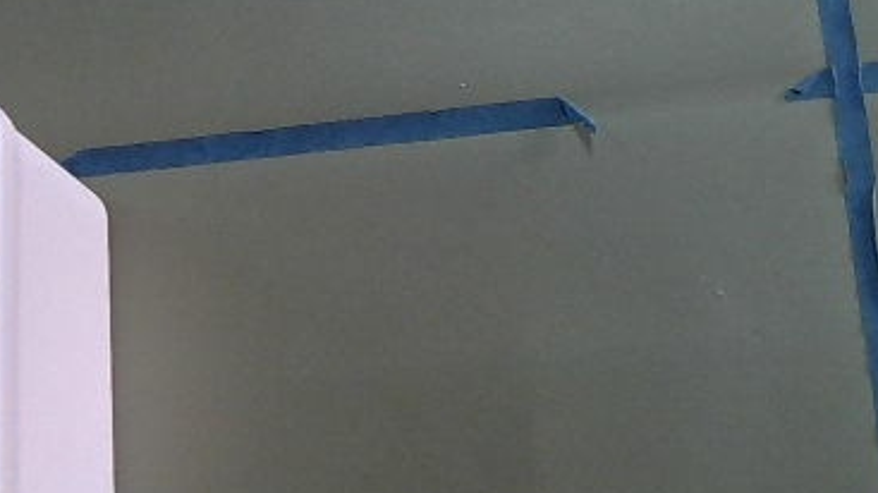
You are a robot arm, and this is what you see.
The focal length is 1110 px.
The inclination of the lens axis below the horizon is 82°.
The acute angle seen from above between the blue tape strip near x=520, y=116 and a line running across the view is 4°.
